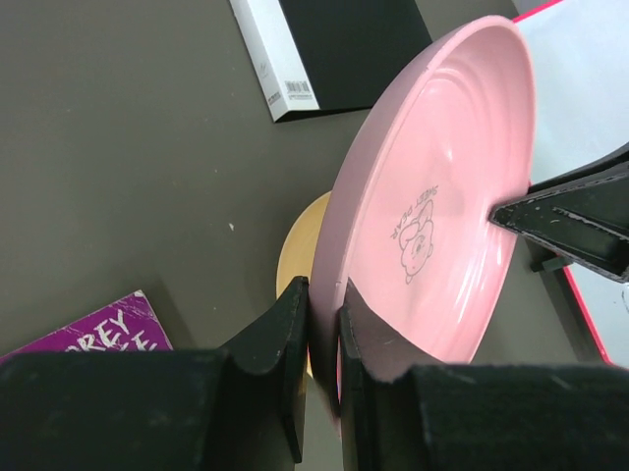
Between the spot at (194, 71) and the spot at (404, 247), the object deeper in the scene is the spot at (194, 71).
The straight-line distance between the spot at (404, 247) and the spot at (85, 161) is 25.8 centimetres.
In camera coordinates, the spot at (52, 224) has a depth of 27.9 centimetres.
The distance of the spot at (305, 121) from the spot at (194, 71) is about 11.2 centimetres.
